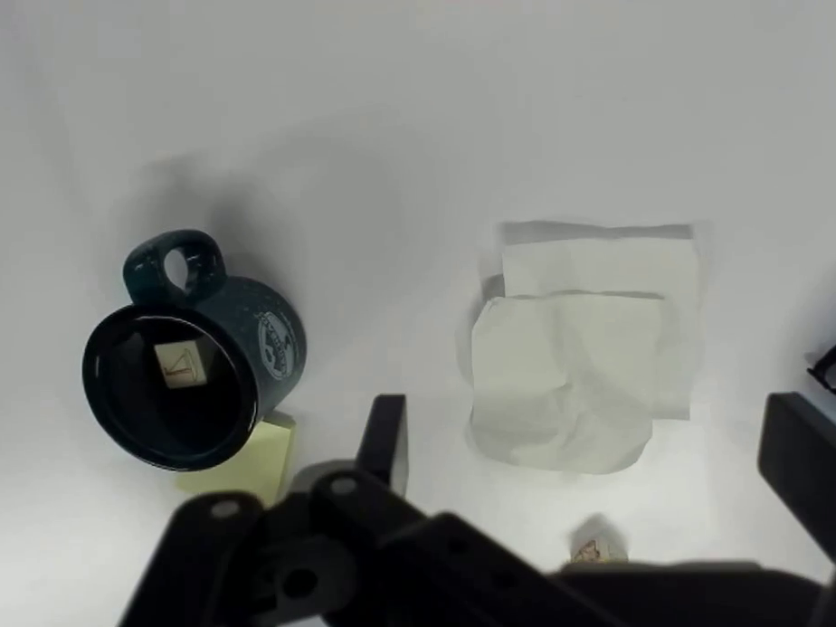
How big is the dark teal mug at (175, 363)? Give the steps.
Real size ≈ 12.4 cm
Edge pixels: (114, 438), (246, 278)
Apparent size = √((246 - 114)² + (438 - 278)²) = 207 px
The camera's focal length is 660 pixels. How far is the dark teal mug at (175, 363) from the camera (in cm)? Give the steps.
Depth = focal length × real size / apparent size = 660 × 12.4 / 207 = 39.5 cm
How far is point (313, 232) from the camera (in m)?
0.44
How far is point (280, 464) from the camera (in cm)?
47.9
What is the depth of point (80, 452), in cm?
51.9
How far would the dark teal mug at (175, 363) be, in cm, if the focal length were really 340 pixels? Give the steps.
Depth = focal length × real size / apparent size = 340 × 12.4 / 207 = 20.4 cm
